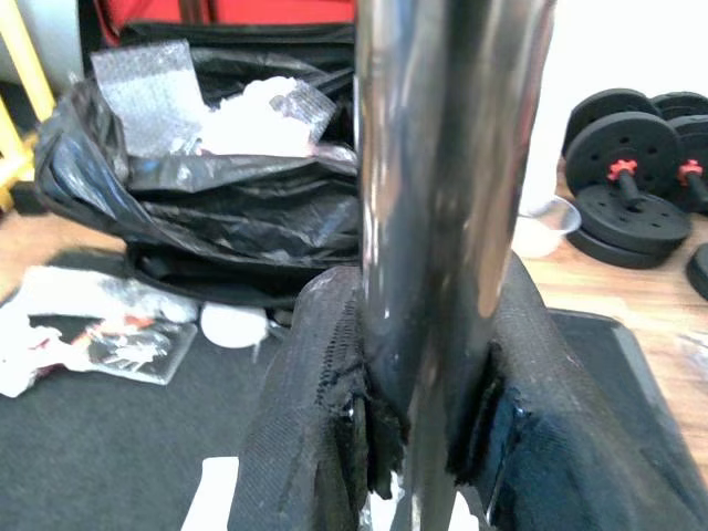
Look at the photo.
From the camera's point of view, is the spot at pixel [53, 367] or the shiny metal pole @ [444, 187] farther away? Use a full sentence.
Of the shiny metal pole @ [444, 187] and the spot at pixel [53, 367], the more distant from the viewpoint is the spot at pixel [53, 367].

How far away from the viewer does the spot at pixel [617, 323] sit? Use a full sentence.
Relative to the camera, the spot at pixel [617, 323] sits at a depth of 27.0 in.

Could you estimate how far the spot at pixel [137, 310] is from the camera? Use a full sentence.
Seen from the camera, the spot at pixel [137, 310] lies at a depth of 24.4 in.

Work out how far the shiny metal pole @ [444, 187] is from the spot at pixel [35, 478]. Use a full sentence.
The distance separating the shiny metal pole @ [444, 187] and the spot at pixel [35, 478] is roughly 22.5 in.

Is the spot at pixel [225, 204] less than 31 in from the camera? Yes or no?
yes

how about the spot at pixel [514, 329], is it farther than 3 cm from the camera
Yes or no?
yes

